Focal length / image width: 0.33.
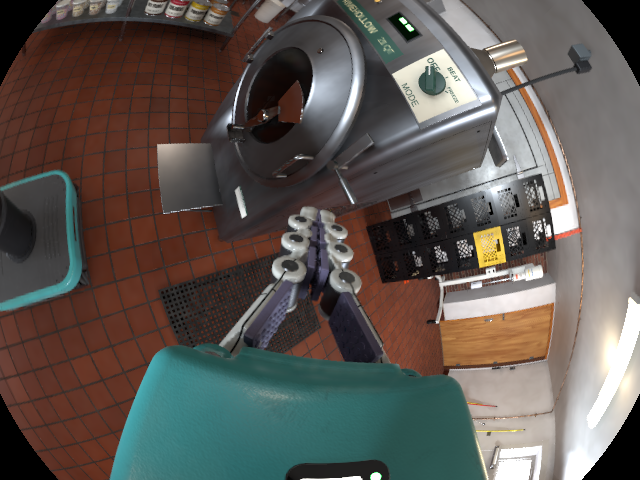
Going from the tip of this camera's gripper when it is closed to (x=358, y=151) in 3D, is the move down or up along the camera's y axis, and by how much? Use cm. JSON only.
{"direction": "up", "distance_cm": 16.0}

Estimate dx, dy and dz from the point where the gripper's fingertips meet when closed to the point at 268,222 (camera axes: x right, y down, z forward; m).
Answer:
(-0.184, -0.058, 0.615)

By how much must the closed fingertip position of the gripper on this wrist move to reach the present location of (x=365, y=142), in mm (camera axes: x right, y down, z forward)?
(87, -173, 209)

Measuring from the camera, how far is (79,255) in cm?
43.7

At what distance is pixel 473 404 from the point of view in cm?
228.3

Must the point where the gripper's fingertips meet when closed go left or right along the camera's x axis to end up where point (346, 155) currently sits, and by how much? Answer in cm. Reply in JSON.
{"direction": "right", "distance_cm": 5.5}

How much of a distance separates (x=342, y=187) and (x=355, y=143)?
0.294 feet

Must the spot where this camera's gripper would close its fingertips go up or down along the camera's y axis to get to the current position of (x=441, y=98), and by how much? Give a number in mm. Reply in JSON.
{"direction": "up", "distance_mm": 243}

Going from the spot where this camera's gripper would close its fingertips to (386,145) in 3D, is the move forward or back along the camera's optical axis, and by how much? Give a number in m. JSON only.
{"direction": "forward", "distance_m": 0.233}

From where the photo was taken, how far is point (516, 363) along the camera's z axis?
8.246 ft

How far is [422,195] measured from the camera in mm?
2437

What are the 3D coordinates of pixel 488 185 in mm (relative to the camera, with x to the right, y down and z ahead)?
(1937, -626, 1870)

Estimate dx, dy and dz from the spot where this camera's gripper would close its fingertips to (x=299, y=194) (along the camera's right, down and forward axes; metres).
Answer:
(-0.052, -0.118, 0.422)

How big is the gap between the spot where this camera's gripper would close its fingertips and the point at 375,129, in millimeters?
334

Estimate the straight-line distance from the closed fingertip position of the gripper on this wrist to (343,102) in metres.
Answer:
0.373

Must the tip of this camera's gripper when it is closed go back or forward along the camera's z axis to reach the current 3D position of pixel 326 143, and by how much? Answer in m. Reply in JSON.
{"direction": "forward", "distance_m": 0.283}

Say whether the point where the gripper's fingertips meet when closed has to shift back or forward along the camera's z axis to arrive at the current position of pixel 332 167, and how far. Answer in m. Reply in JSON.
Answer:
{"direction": "forward", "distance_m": 0.254}

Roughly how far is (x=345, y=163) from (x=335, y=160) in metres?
0.025

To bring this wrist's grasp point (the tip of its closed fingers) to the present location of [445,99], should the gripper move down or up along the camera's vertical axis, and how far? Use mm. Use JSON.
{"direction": "up", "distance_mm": 240}
